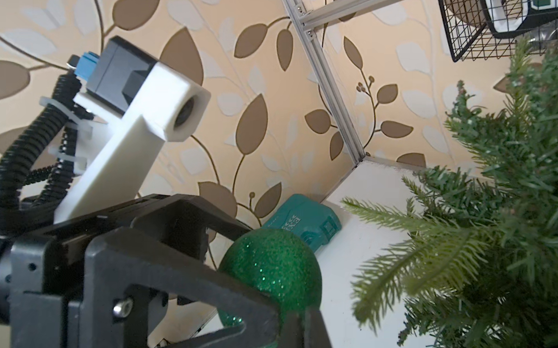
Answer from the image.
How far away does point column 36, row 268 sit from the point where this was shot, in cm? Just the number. 13.0
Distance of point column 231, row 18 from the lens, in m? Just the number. 0.692
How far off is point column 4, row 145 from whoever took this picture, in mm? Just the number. 545
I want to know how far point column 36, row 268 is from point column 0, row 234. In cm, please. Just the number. 3.0
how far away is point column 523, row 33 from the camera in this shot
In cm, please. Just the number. 29.5
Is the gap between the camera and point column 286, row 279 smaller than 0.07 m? no
